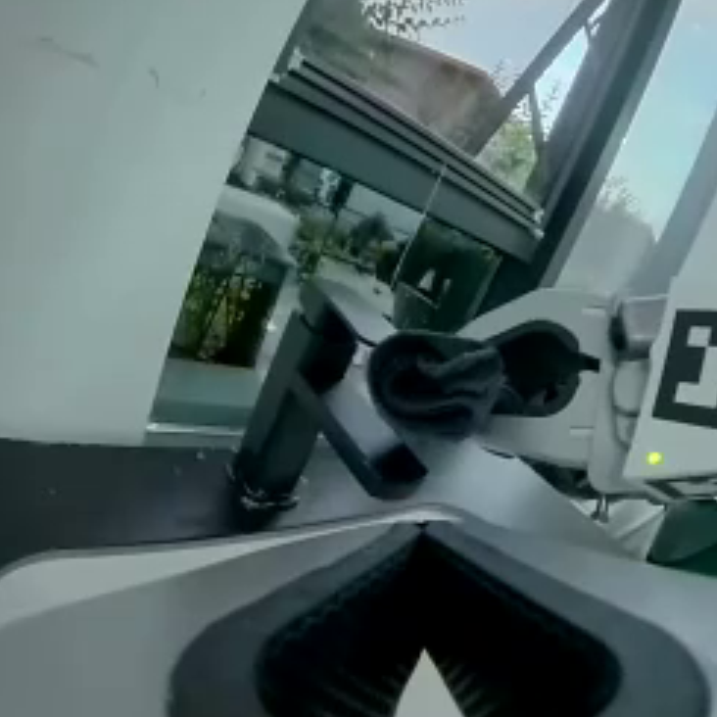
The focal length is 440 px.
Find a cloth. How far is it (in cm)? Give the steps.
Location: (433, 383)
Opposite edges: (368, 384), (501, 384)
Apparent span = 501 - 368 = 133 px
True span: about 6.5 cm
Depth = focal length * true span / apparent span = 440 * 6.5 / 133 = 21.5 cm
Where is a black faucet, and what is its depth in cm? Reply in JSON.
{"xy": [310, 404], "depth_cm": 29.0}
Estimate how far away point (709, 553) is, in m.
1.214
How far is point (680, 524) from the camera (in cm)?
134.0
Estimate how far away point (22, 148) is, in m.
0.215
